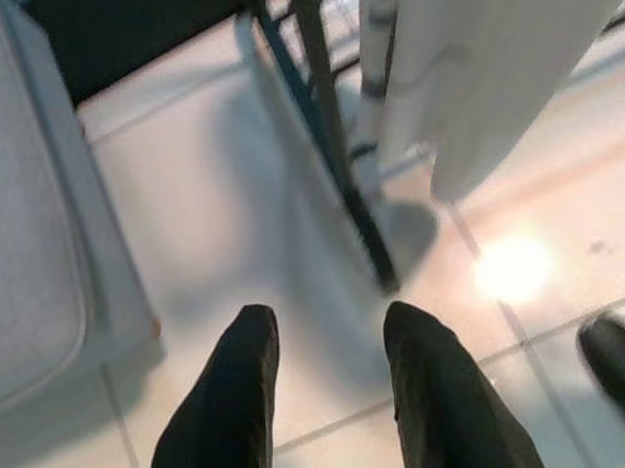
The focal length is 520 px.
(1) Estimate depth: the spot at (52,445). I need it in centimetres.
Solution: 72.7cm
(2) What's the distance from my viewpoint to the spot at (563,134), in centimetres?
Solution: 67.1cm
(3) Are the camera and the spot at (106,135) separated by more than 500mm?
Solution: yes
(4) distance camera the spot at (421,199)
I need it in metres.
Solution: 0.683m
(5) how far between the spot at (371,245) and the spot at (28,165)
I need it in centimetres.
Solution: 37.1cm
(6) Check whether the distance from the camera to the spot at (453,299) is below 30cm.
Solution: no
